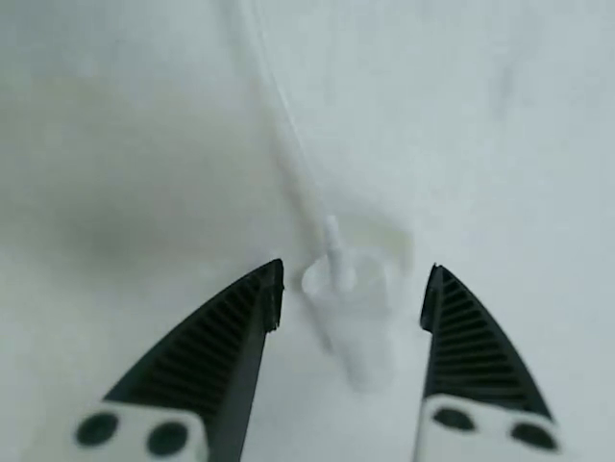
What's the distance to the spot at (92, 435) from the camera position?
Approx. 7.3cm
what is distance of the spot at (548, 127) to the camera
Approx. 14.4cm
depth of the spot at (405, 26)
Approx. 13.4cm
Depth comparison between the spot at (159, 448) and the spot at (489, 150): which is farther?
The spot at (489, 150)
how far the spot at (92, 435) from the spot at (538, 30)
Approx. 15.7cm
